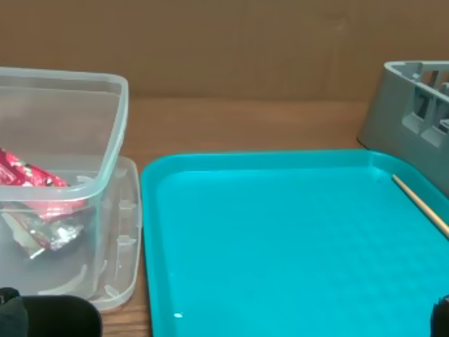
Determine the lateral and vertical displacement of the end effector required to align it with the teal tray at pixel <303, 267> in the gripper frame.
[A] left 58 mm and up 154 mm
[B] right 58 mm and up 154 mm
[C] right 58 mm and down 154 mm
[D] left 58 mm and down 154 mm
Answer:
[C]
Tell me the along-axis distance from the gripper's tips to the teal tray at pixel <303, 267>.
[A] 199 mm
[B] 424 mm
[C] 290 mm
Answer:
[A]
